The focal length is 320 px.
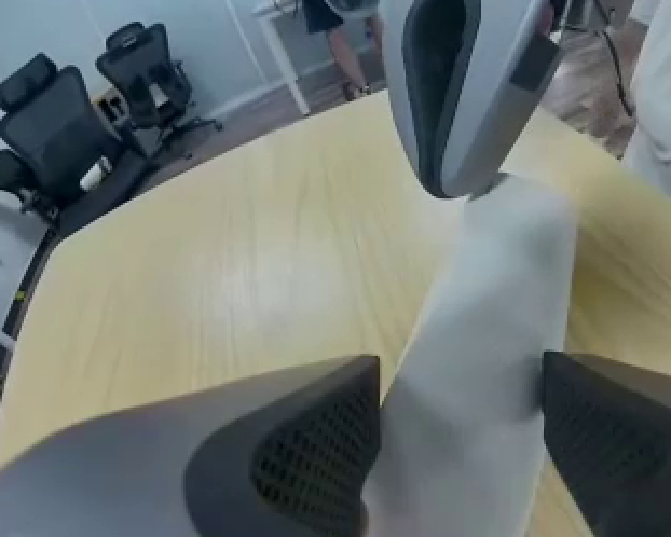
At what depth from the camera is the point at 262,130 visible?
252.3cm

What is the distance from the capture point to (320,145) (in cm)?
32.3

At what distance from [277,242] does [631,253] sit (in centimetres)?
24.0

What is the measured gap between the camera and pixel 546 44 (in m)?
0.078

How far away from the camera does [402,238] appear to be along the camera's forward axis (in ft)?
0.694

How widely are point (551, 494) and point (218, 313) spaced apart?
0.707 feet

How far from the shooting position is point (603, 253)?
5.70 inches

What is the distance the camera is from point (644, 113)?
0.165 m

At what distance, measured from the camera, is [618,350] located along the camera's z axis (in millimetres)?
118

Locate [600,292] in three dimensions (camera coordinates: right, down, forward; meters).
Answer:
(0.135, 0.019, 0.136)

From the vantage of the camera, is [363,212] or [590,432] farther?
[363,212]

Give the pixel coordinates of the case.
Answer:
(475,384)

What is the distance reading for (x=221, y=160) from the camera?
1.263 feet

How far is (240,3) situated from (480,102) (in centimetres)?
357.8

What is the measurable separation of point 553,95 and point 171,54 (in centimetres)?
335.5

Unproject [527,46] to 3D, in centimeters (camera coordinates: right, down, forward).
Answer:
(5.8, -7.3, 7.8)

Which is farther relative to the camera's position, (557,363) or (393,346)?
(393,346)

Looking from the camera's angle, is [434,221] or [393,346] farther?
[434,221]
